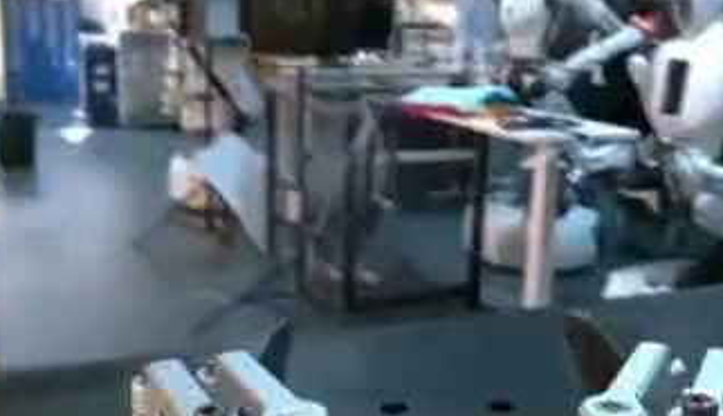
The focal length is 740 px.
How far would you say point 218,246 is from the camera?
3.633 meters

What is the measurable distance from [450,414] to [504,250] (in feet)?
8.640

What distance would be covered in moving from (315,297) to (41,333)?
98.0 centimetres

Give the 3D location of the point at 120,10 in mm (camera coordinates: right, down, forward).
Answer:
(-2036, -1676, 6255)

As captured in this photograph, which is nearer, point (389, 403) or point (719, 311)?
point (389, 403)

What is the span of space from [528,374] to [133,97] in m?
5.969

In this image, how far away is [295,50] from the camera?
253.3 cm

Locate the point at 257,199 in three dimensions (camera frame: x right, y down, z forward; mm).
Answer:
(-530, -52, 3837)

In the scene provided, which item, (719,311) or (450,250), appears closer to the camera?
(719,311)

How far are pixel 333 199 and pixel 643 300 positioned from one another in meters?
2.082

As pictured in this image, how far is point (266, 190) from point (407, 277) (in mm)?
1083

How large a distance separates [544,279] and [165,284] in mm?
1743

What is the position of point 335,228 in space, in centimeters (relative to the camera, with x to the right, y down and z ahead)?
(-9.3, 7.2, 280.5)

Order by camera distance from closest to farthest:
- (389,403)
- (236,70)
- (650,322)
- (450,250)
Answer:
(389,403), (650,322), (450,250), (236,70)

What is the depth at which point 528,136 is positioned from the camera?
1855mm

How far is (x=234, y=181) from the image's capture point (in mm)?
3785

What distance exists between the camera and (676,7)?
7.011 feet

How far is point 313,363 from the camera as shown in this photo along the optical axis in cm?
61.5

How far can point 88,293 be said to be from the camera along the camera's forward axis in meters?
3.053

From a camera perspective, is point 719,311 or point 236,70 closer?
point 719,311

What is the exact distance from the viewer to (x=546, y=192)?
1.956m

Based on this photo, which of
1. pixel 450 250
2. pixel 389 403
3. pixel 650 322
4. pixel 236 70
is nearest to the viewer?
pixel 389 403

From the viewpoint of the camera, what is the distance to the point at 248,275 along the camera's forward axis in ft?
10.632
